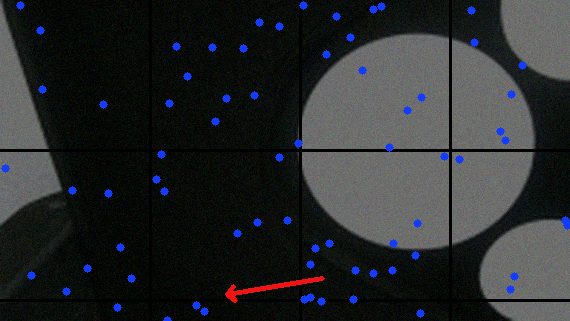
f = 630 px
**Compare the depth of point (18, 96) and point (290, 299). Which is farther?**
Point (18, 96) is the farther one.

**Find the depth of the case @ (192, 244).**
About 6.7 cm.

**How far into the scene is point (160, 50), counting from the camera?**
Around 6.1 cm.

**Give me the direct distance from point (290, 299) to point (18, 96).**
The distance is about 31.0 cm.

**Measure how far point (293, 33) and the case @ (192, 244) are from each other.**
Best guess: 2.5 cm.

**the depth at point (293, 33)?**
Looks like 5.9 cm.

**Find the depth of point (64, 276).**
I'd say 7.1 cm.

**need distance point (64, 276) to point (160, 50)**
Around 2.8 cm, point to point.

